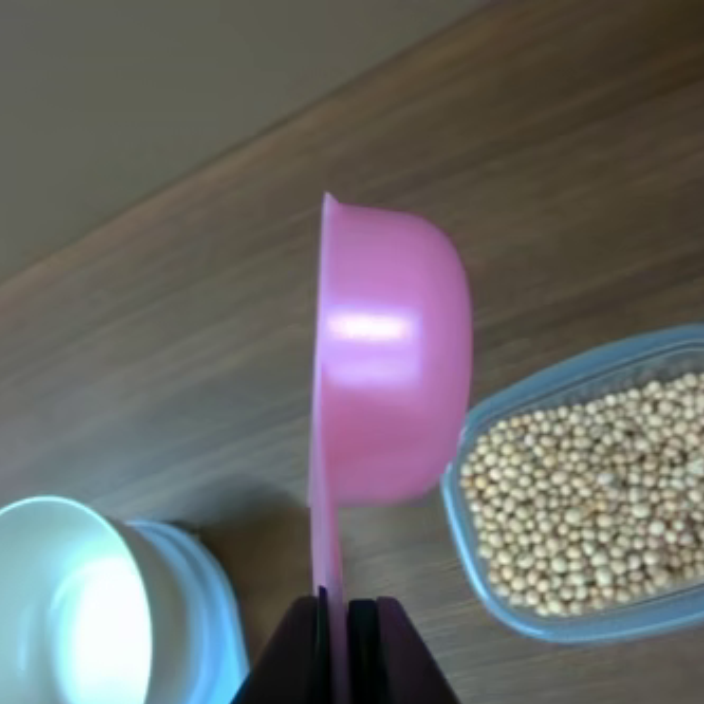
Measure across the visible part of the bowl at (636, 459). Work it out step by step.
True size ≈ 12.4 cm
Edges: (599, 347), (691, 624)
Apparent size = √((691 - 599)² + (624 - 347)²) = 292 px
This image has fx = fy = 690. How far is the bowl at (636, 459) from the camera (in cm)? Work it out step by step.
Depth = focal length × true size / apparent size = 690 × 12.4 / 292 = 29.3 cm
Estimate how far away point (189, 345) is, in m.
0.51
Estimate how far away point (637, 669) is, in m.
0.34
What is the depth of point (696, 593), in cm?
27.9
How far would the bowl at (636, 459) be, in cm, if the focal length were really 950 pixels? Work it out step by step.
Depth = focal length × true size / apparent size = 950 × 12.4 / 292 = 40.3 cm
